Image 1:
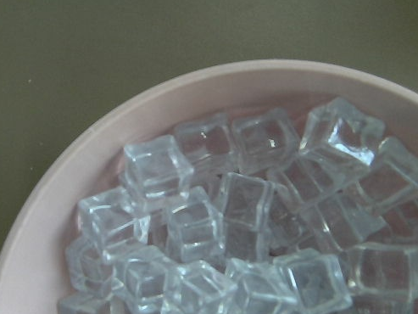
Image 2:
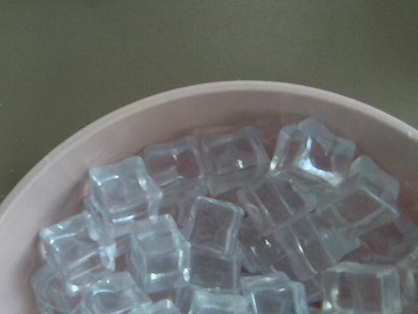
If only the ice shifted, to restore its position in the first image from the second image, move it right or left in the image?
left
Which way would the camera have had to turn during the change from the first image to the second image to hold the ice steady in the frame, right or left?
right
